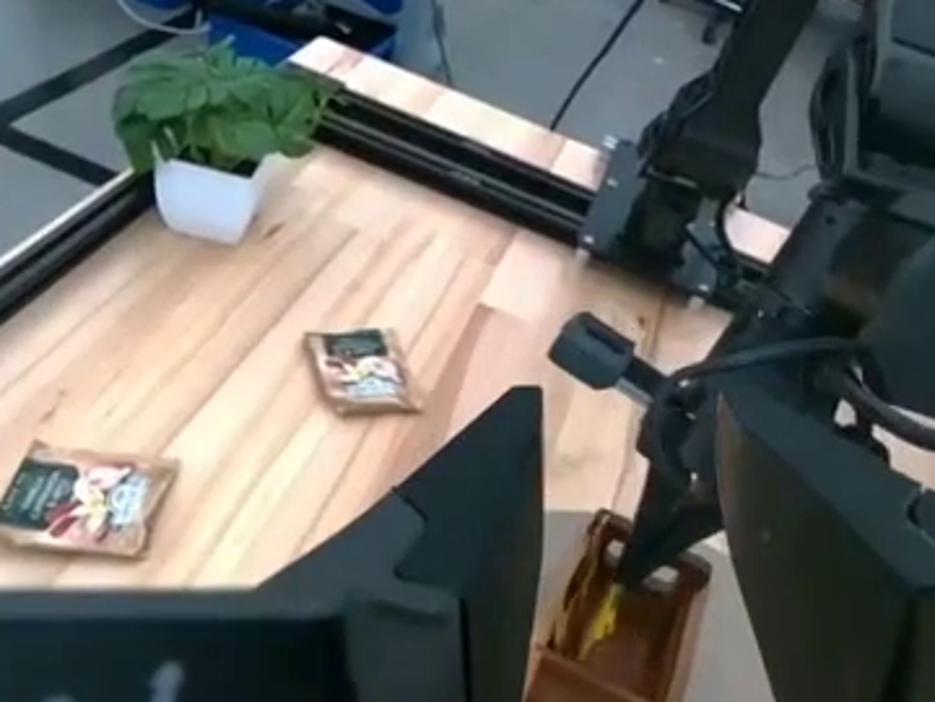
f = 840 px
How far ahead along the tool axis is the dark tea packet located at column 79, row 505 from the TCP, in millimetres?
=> about 265 millimetres
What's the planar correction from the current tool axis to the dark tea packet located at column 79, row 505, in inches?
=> left by 10.0 inches, down by 7.7 inches
